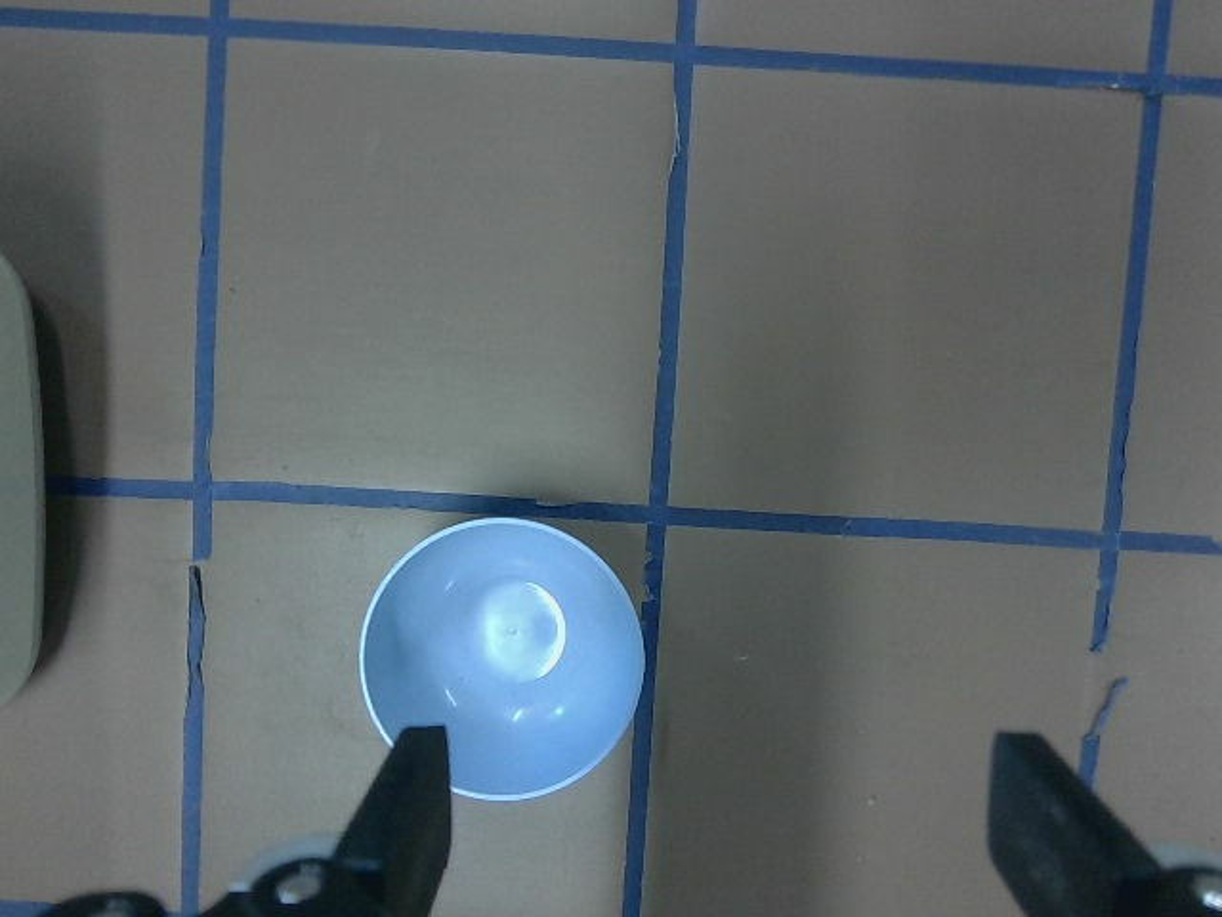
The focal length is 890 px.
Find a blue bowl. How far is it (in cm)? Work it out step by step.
Pixel: (503, 631)
Opposite edges: (390, 574), (617, 738)
Size in pixels = sqrt((617 - 390)^2 + (738 - 574)^2) = 280 px
Physical size ≈ 13.5 cm
Depth = focal length * physical size / size in pixels = 890 * 13.5 / 280 = 42.9 cm
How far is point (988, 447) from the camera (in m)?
0.47
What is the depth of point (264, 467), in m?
0.47
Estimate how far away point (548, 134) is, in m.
0.46
